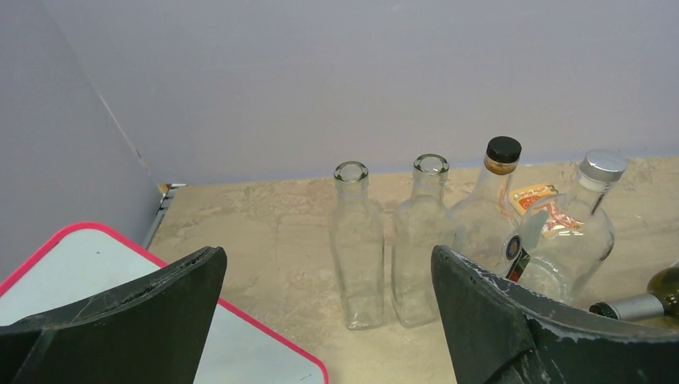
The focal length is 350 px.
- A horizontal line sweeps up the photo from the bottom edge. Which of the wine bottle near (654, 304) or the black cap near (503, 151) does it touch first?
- the wine bottle
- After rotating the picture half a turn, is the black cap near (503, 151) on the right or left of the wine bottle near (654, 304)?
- right
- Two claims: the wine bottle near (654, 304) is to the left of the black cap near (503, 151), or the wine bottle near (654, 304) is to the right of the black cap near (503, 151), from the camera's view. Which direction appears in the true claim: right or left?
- right
